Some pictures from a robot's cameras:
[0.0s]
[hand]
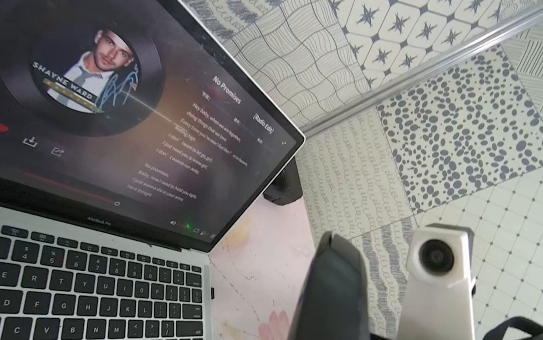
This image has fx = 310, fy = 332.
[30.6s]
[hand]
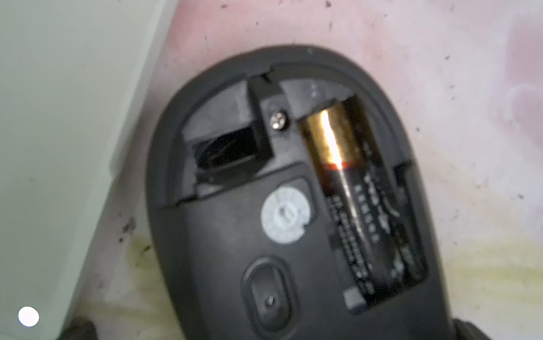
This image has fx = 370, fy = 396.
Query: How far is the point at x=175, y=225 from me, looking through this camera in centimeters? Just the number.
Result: 7.6
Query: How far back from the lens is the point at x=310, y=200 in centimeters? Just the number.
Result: 7.8
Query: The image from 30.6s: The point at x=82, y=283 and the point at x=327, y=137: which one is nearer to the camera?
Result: point at x=327, y=137
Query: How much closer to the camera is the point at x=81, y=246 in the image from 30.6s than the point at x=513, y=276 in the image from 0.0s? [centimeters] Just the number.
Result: 49.8
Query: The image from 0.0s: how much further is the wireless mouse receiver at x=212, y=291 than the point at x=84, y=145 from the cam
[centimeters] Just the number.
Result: 13.5
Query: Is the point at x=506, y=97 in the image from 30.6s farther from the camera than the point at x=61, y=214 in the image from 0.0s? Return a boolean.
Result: false
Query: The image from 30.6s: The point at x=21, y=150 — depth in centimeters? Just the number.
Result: 9.3
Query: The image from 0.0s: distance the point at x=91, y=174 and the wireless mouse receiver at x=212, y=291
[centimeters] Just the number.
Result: 20.8
